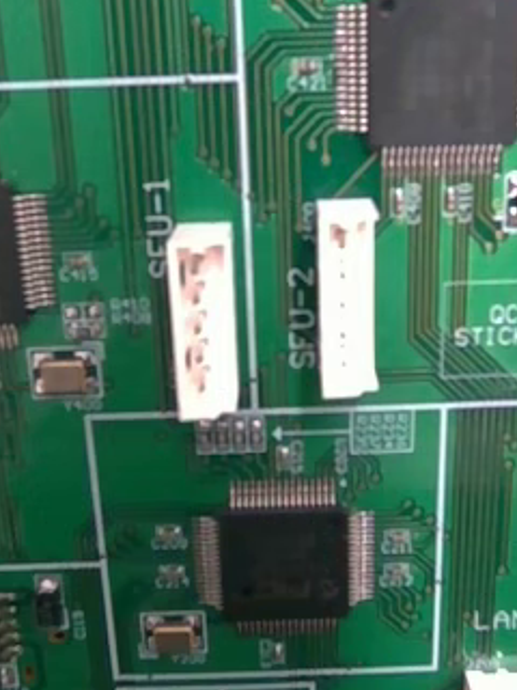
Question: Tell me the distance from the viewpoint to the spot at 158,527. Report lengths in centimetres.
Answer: 6.5cm

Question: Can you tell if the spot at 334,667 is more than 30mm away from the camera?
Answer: Yes

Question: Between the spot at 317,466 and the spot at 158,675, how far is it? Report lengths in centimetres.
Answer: 2.3cm

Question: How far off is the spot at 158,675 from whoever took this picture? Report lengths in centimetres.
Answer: 7.0cm

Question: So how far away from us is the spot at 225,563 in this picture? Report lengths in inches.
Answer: 2.6in

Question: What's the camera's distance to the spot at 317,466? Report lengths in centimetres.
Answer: 6.4cm

